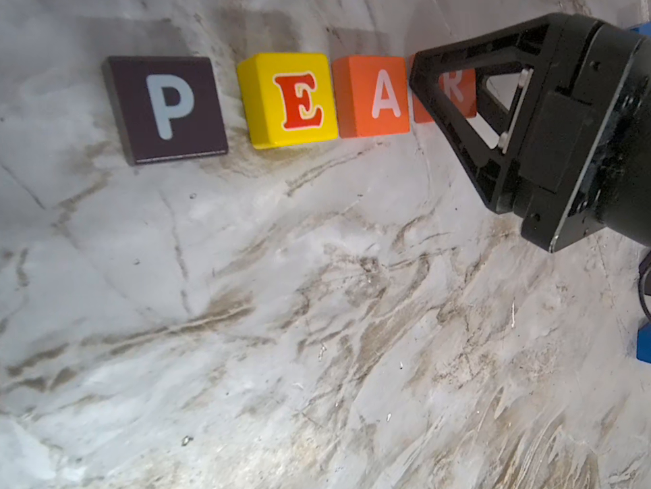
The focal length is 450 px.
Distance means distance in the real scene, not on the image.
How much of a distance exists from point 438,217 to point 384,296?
0.166 ft

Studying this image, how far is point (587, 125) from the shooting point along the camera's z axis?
0.409ft

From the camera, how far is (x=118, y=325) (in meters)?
0.172

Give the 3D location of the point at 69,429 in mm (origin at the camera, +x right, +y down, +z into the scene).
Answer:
(-84, 59, 168)

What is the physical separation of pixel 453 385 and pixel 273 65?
190mm

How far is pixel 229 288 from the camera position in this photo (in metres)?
0.189

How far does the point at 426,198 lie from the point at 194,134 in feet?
0.389

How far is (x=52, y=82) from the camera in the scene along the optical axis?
0.514 ft

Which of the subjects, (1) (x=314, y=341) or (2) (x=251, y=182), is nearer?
(2) (x=251, y=182)

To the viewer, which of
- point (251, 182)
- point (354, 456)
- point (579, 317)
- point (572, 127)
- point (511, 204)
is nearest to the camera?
point (572, 127)

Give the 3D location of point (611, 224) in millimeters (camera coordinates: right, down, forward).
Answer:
(104, -7, 150)

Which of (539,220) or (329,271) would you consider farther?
(329,271)

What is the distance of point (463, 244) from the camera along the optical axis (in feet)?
0.823

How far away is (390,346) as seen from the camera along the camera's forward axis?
0.233 metres

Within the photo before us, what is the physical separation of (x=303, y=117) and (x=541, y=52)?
84 millimetres

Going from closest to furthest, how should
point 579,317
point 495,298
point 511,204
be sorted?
1. point 511,204
2. point 495,298
3. point 579,317

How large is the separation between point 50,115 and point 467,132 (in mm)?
144

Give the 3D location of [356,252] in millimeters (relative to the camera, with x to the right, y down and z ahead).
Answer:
(16, 5, 216)

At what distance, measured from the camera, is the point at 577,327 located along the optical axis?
324 millimetres

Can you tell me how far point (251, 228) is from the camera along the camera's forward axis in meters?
0.191

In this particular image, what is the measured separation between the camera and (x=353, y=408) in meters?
0.225

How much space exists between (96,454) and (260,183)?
0.355 ft
